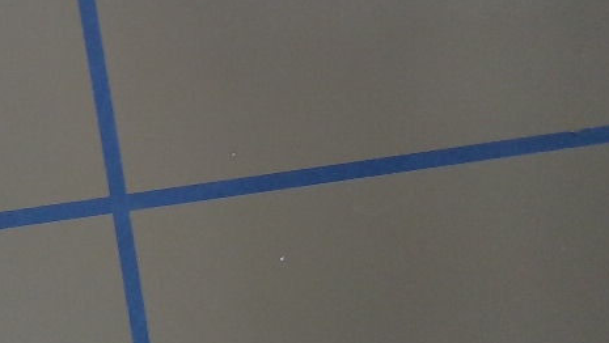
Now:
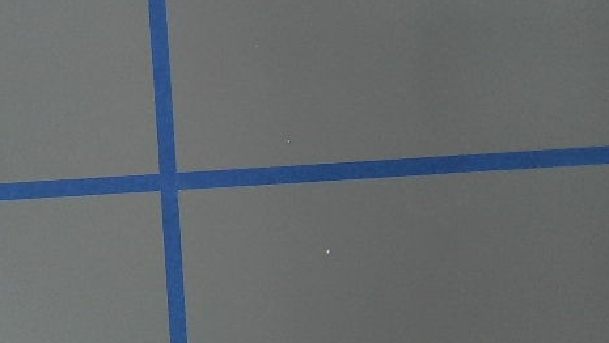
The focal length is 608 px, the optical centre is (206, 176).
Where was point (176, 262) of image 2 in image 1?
[133, 282]
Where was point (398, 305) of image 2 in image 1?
[354, 305]
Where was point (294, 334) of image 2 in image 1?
[255, 342]
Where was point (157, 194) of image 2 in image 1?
[109, 216]
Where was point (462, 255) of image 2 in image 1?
[412, 252]
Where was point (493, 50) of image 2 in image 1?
[425, 50]
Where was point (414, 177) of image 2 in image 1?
[359, 179]
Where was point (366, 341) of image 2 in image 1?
[325, 342]
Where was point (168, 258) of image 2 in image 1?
[125, 279]
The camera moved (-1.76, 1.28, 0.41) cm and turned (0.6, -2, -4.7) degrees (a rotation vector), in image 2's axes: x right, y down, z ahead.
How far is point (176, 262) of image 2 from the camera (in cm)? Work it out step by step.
Same point in image 1: (133, 282)
Lens distortion: small
Without the rotation = (133, 282) rotated by (-0.6, 2, 4.7) degrees = (146, 283)
Disparity in x = 146 - 176 = -30 px
Pixels from centre = 146 - 206 = -60 px
Depth = (focal length × move right - pixels from centre × move ahead) / disparity = (608 × (-1.76) - (-60) × 0.41) / (-30) = (-1070.08 - (-24.6)) / (-30) = -1045.48 / (-30) = 34.8 cm
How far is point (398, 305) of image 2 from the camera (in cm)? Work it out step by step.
Same point in image 1: (354, 305)
Lens distortion: small
Without the rotation = (354, 305) rotated by (-0.6, 2, 4.7) degrees = (366, 326)
Disparity in x = 366 - 398 = -32 px
Pixels from centre = 366 - 206 = 160 px
Depth = (focal length × move right - pixels from centre × move ahead) / disparity = (608 × (-1.76) - 160 × 0.41) / (-32) = (-1070.08 - 65.6) / (-32) = -1135.68 / (-32) = 35.5 cm
